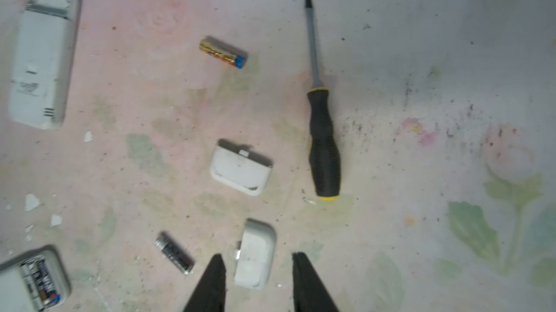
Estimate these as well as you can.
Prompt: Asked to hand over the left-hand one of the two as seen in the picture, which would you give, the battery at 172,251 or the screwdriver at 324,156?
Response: The battery.

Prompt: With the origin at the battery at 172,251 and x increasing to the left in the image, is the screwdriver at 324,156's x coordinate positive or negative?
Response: Negative.

